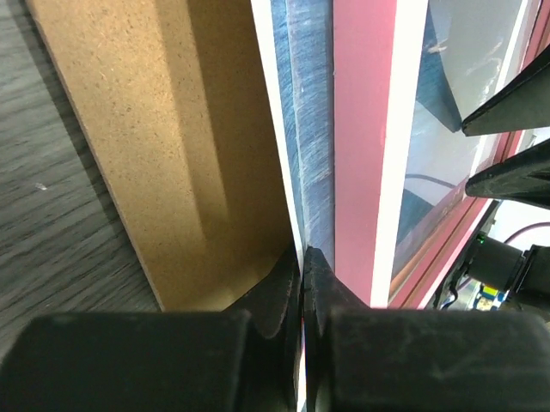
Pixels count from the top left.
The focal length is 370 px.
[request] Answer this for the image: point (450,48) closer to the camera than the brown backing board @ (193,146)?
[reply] no
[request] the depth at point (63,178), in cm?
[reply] ~8 centimetres
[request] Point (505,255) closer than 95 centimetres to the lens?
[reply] yes
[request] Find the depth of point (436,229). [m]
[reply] ~0.31 metres
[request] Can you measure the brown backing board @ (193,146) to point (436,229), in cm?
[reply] ~27 centimetres
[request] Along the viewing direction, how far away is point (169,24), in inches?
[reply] ~3 inches
